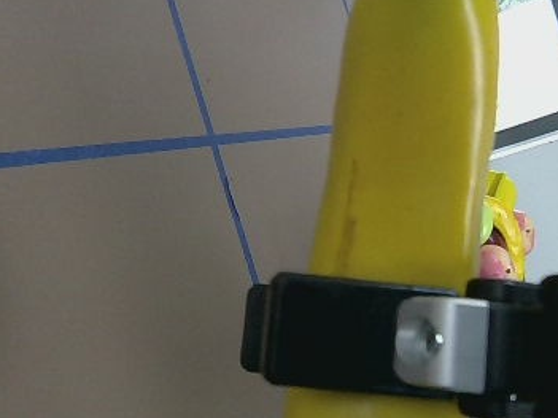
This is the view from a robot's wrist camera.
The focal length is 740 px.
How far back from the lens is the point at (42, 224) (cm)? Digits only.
48.5

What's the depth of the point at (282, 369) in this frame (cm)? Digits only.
13.4

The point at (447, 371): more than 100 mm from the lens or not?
yes

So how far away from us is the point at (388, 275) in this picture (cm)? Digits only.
14.7

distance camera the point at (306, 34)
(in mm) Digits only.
888

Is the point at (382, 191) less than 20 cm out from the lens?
yes

